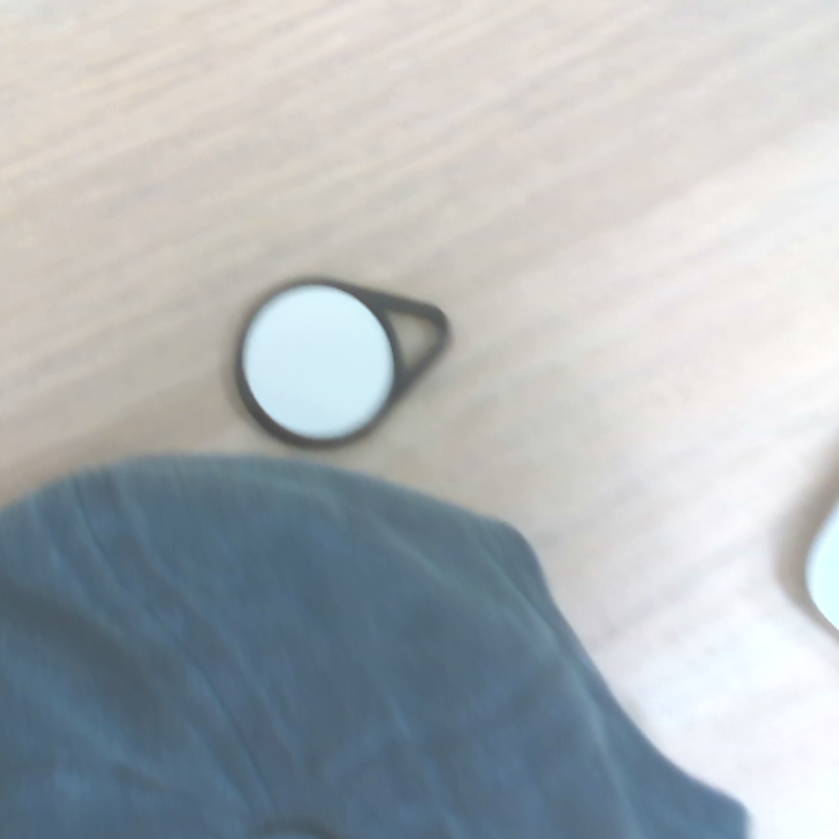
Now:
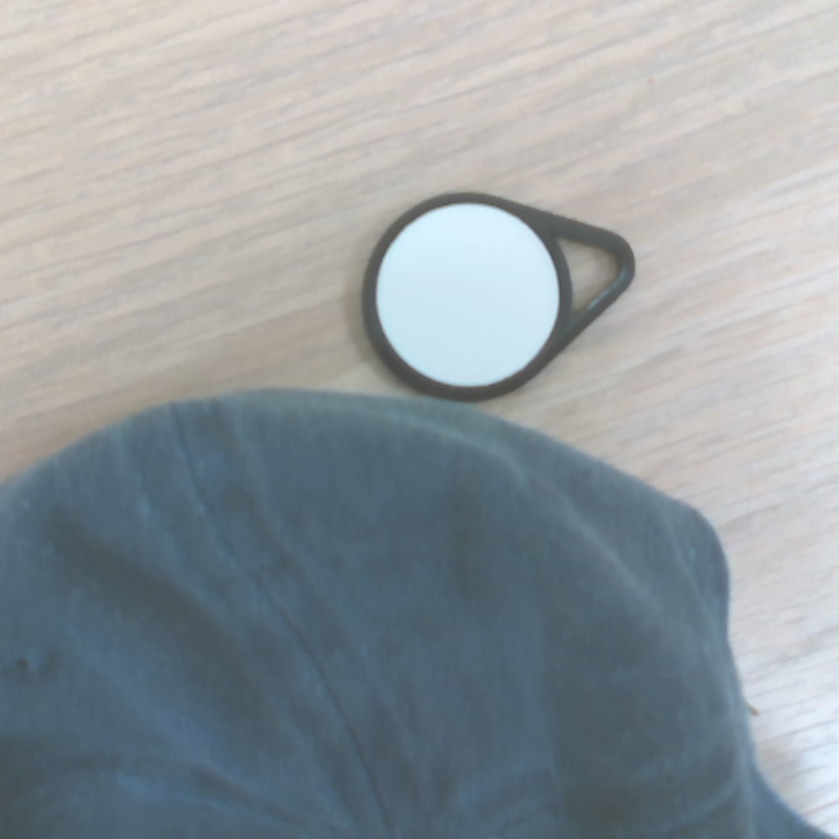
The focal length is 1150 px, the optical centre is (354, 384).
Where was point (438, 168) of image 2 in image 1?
[290, 259]
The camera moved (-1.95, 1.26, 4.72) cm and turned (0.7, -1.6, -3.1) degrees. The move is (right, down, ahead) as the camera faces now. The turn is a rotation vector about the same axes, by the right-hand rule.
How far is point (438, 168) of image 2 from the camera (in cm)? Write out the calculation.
In image 1: (290, 259)
Lens distortion: small
Corrected for the turn = (290, 259) rotated by (-0.7, 1.6, 3.1) degrees = (329, 271)
Disparity in x = 329 - 438 = -109 px
Pixels from centre = 329 - 354 = -25 px
Depth = (focal length * move right - pixels from centre * move ahead) / disparity = (1150 * (-1.95) - (-25) * 4.72) / (-109) = (-2242.5 - (-118)) / (-109) = -2124.5 / (-109) = 19.5 cm
